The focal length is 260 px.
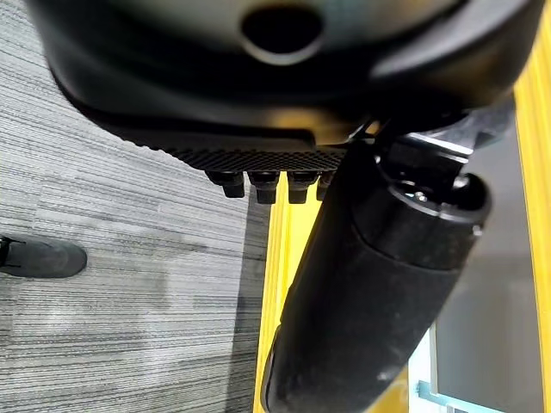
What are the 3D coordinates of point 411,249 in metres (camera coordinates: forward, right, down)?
(0.064, 0.030, 0.008)

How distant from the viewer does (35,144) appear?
0.48 metres

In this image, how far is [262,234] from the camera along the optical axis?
71.7 centimetres

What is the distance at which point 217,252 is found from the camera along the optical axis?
0.64 meters

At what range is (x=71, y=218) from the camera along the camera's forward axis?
0.49 metres

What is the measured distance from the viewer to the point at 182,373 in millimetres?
562

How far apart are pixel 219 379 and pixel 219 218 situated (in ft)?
1.24

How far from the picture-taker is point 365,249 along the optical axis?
67mm

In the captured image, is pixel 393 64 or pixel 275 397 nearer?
pixel 393 64

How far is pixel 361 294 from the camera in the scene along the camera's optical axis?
7.3 centimetres

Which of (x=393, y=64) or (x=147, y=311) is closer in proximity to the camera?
(x=393, y=64)

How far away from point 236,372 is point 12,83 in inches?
29.50

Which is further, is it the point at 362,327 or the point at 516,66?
the point at 362,327

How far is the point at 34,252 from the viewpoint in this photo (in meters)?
0.44

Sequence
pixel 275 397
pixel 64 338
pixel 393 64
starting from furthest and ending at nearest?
pixel 64 338, pixel 275 397, pixel 393 64

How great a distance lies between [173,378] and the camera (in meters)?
0.55

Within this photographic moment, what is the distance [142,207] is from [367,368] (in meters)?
0.59

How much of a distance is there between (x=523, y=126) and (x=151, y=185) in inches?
24.43

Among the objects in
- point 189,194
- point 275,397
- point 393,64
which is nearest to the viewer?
point 393,64

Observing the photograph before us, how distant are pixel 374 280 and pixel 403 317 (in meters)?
0.01

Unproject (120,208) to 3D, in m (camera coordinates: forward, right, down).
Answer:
(0.535, -0.346, -0.017)

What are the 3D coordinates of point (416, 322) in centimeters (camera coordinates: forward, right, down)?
(7.4, 3.6, 3.0)

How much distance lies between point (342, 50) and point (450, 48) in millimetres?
19
